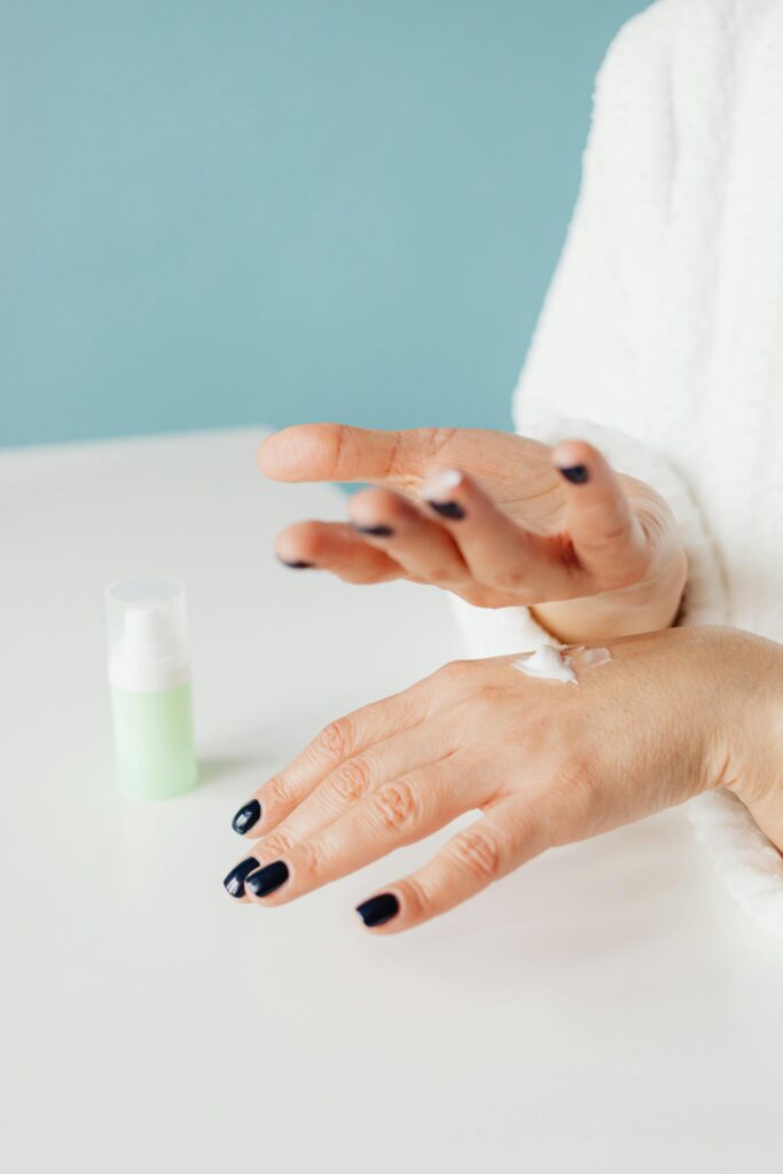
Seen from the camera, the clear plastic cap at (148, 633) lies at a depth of 69.2 cm.
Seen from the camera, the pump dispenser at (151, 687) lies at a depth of 69.6 cm.
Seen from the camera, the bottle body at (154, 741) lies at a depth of 69.6 cm.
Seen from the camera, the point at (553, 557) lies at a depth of 58.5 cm.
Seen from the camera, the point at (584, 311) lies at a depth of 85.2 cm.
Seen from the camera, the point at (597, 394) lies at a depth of 84.6 cm.
